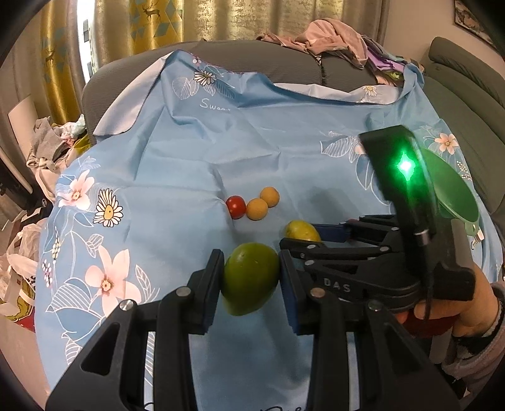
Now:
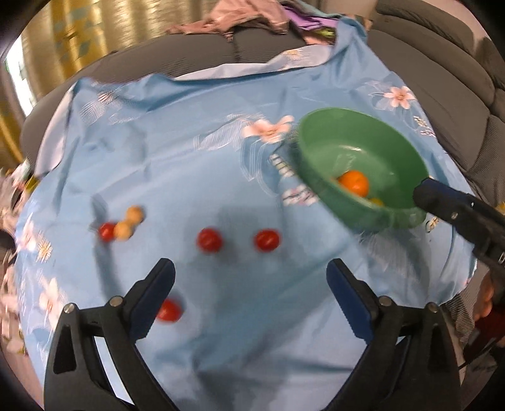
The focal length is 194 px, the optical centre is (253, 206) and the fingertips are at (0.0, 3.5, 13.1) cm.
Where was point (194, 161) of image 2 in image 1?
[317, 162]
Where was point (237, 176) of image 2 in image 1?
[355, 183]
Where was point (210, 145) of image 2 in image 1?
[332, 152]
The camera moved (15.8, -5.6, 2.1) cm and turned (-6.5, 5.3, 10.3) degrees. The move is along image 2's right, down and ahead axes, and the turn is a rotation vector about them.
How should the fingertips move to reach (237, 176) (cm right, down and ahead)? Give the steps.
In image 1: (355, 183)
Lens distortion: too large to triangulate
Depth ≈ 28.5 cm
Right of the camera = (x − centre x) × depth ÷ focal length = (237 − 253) × 28.5 ÷ 194 = -2.4 cm
Down from the camera = (y − centre y) × depth ÷ focal length = (176 − 206) × 28.5 ÷ 194 = -4.4 cm
From the fingertips = (right, down, depth) − fingertips = (-2.4, -4.4, 28.5) − (0.0, 3.5, 13.1) = (-2.4, -7.9, 15.4) cm
If I closed now, would that point be between the fingertips? no
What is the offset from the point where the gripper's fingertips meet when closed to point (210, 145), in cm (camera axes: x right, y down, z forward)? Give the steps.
In image 1: (332, 152)
Lens distortion: too large to triangulate
Depth ≈ 29.8 cm
Right of the camera ≈ -6.9 cm
Down from the camera ≈ -9.9 cm
From the fingertips = (right, down, depth) − fingertips = (-6.9, -9.9, 29.8) − (0.0, 3.5, 13.1) = (-6.9, -13.4, 16.7) cm
If I closed now, would that point be between the fingertips? no
